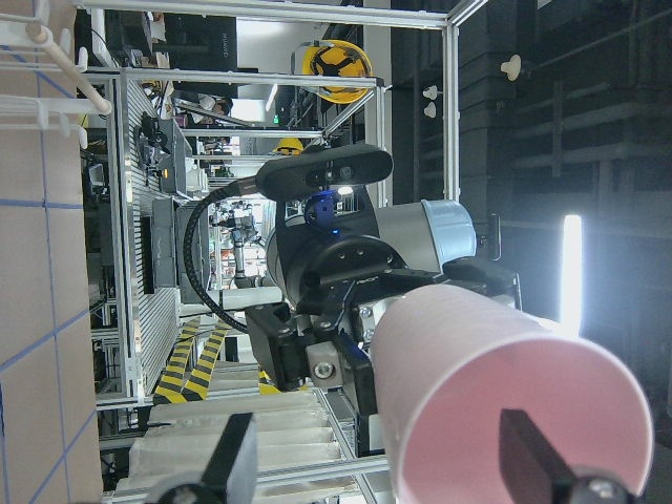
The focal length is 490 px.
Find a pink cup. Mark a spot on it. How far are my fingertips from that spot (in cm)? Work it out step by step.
Where the fingertips would meet: pixel (376, 428), depth ≈ 16.0 cm
Pink cup: pixel (460, 357), depth ≈ 13.1 cm
Ahead = object depth - fingertip depth = 13.1 - 16.0 = -2.9 cm
Right of the fingertips ≈ 2.0 cm
Down from the fingertips ≈ -3.0 cm
Distance = √(ahead² + right² + down²) = √((-2.9)² + 2.0² + (-3.0)²) = 4.6 cm
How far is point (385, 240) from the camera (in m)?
0.42
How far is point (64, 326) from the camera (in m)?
0.97
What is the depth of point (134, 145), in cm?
177.9
